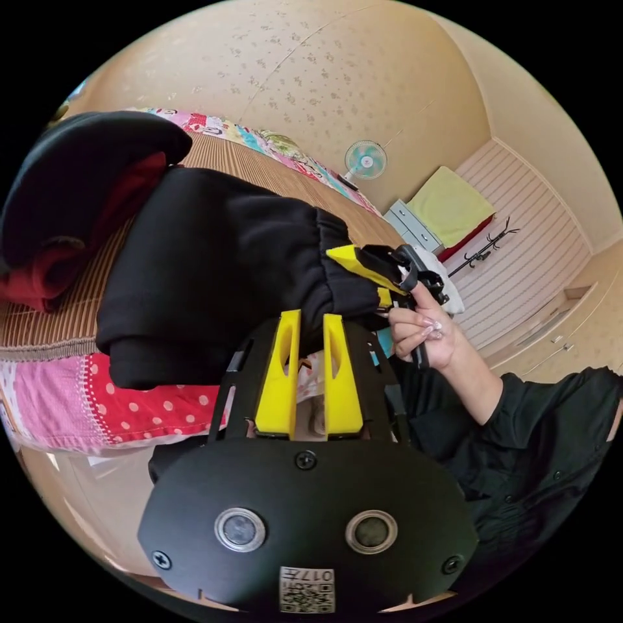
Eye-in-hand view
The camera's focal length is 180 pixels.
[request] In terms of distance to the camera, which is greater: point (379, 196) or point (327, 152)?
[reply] The farther one is point (379, 196).
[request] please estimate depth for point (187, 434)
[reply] I'd say 0.5 feet.
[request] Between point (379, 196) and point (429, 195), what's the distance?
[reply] It comes to 2.8 feet.
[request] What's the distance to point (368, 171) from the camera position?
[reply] Its depth is about 5.1 feet.
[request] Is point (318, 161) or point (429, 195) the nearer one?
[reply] Point (318, 161) is nearer the lens.
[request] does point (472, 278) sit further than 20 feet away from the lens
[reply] No.
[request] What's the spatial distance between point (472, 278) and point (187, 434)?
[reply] Around 11.4 feet.
